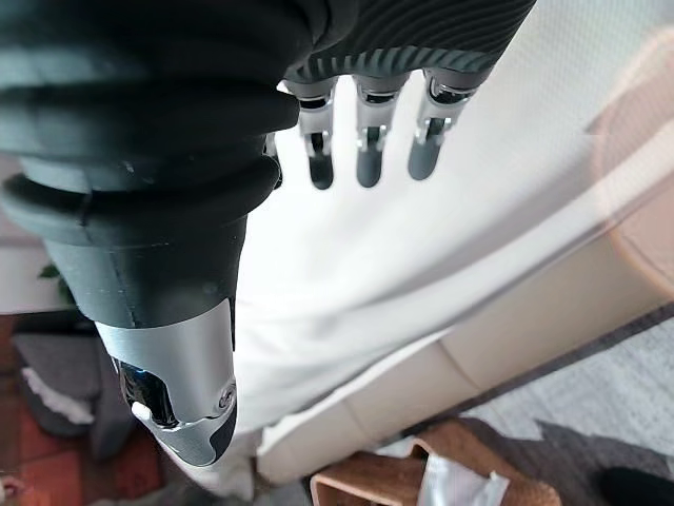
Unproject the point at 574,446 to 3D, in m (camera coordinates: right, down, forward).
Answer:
(0.399, 0.288, 0.528)

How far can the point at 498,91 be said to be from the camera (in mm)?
230

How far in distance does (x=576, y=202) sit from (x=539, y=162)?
0.06 meters

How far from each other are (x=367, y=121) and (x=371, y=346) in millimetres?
301

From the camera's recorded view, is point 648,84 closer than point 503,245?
Yes

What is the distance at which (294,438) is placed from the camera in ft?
2.26

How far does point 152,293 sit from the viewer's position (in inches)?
2.46

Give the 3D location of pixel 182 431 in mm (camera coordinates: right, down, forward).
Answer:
(-36, 42, 85)

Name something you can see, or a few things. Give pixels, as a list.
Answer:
- white bedding (422, 263)

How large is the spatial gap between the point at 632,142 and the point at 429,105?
20.0 cm

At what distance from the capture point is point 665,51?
0.644 ft

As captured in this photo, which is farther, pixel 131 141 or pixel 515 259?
pixel 515 259

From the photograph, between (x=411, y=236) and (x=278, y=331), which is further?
(x=278, y=331)

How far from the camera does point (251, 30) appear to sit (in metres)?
0.05

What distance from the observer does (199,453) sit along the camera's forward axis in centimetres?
9.3

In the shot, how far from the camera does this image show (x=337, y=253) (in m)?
0.33

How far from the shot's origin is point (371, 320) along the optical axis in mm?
374

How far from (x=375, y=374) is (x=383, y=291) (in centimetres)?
22.4
